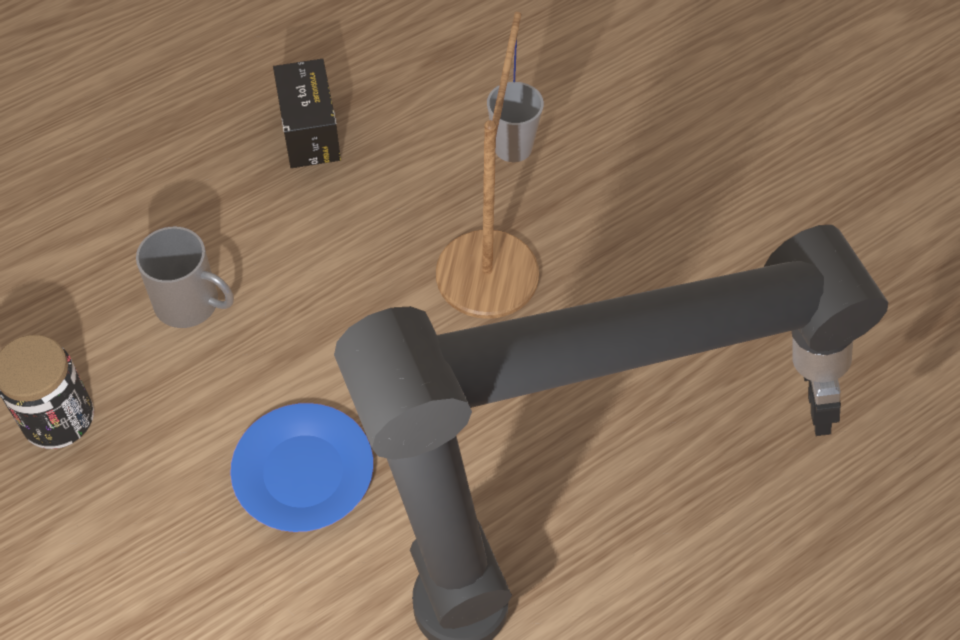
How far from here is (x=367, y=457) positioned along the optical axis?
1593mm

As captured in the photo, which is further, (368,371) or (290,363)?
(290,363)

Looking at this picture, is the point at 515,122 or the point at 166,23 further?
the point at 166,23

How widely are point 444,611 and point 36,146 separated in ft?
3.01

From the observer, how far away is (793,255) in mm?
1244

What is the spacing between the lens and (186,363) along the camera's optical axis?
66.08 inches

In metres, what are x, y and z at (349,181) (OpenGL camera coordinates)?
(-0.177, 0.187, -1.831)

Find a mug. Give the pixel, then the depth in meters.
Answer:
[176, 262], 1.720 meters

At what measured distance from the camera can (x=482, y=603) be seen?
4.593ft

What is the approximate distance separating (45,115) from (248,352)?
498mm

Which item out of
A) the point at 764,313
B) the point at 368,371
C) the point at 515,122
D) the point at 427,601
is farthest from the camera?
the point at 515,122

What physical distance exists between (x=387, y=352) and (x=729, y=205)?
0.91 meters

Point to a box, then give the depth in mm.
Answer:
(307,113), 1792 mm

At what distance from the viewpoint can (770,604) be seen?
59.77 inches

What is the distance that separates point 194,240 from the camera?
1.67 m

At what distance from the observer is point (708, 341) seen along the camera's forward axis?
3.826 ft

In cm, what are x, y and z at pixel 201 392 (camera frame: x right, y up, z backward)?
(-34.1, -8.9, -165.7)

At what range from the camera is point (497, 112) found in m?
1.54

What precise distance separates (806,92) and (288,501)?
93.6 cm
